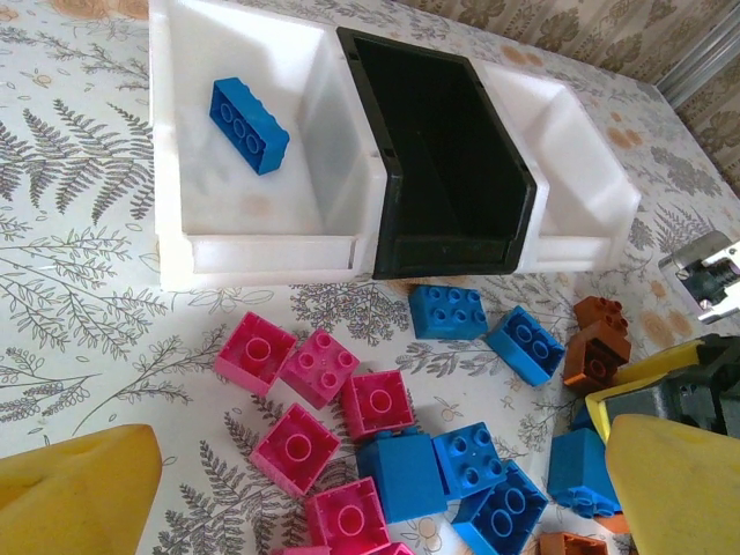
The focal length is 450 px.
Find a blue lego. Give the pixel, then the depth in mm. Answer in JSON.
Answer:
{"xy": [249, 123], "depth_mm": 303}

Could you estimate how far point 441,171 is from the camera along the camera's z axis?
400 mm

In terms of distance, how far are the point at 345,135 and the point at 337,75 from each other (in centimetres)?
4.7

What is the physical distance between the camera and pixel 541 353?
321 mm

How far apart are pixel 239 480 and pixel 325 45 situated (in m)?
0.280

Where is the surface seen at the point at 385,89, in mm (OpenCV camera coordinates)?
(10, -157, 374)

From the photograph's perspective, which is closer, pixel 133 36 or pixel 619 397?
pixel 619 397

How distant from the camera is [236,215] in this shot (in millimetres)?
298

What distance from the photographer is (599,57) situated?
71.5 centimetres

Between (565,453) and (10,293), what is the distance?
0.330m

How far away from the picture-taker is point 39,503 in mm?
64

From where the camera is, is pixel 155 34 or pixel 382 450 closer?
pixel 382 450

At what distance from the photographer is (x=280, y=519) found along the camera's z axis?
0.220 metres

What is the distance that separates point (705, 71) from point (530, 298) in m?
0.664

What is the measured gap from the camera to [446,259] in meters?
0.308

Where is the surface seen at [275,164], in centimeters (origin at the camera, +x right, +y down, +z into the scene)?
(-7.1, -8.2, 32.4)

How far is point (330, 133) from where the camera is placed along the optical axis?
30.9cm

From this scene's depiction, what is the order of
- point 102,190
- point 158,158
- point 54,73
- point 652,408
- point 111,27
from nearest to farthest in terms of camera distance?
point 158,158 → point 652,408 → point 102,190 → point 54,73 → point 111,27
